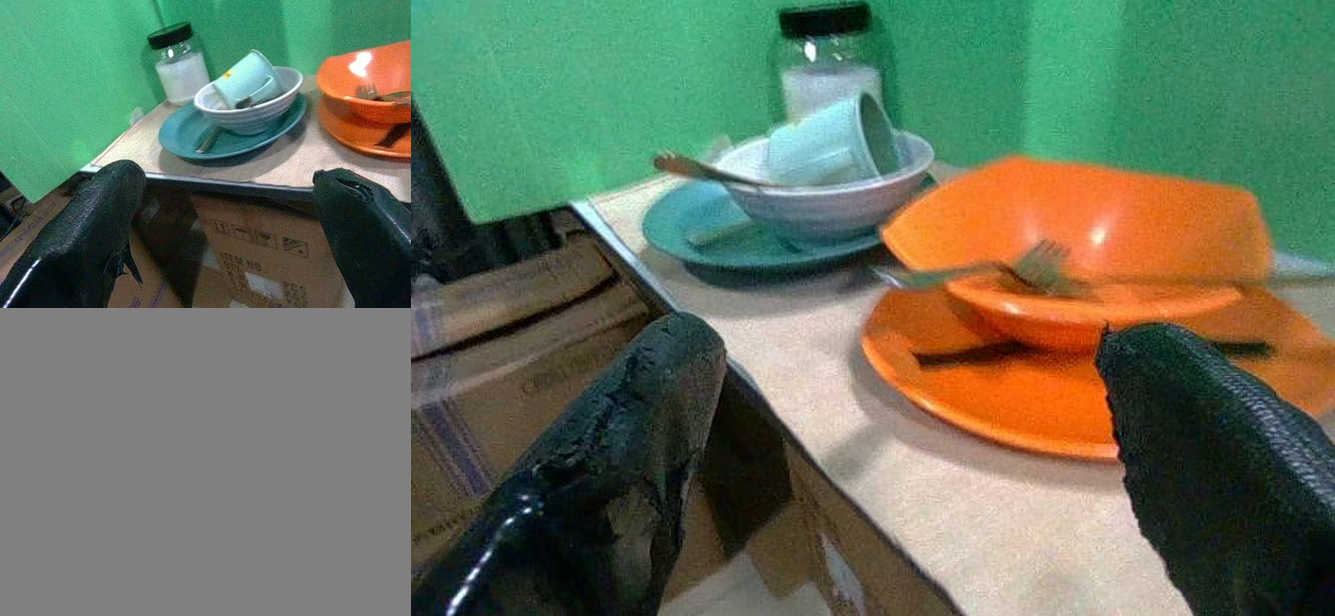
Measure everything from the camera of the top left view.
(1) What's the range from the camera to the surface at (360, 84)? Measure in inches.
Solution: ~15.1 inches
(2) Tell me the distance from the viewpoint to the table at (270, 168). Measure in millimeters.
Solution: ~339 millimeters
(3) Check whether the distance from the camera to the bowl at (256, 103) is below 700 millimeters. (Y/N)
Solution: Y
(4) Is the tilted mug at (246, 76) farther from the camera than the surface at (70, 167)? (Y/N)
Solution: N
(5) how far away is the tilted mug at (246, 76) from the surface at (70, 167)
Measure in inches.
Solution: ~13.4 inches
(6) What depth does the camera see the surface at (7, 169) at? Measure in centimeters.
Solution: ~40.5 centimeters
